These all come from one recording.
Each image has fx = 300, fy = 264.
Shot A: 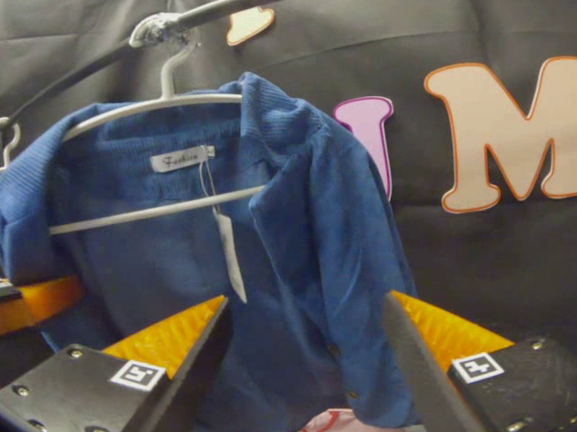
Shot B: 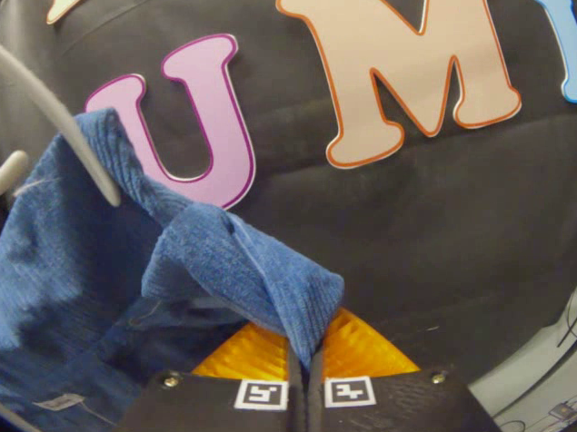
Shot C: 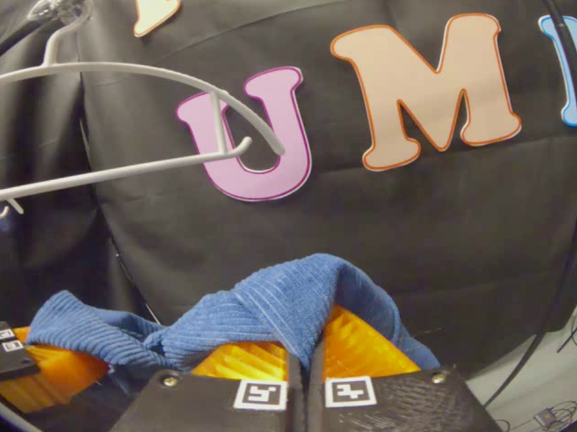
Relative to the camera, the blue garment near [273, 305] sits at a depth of 11.2cm.
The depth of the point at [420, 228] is 55.4cm.
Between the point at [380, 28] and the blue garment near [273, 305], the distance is 53.2cm.
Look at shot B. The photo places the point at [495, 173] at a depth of 37.7cm.
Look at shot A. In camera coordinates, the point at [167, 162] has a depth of 23.3cm.
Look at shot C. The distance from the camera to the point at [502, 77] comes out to 37.9cm.
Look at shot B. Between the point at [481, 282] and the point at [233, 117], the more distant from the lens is the point at [481, 282].
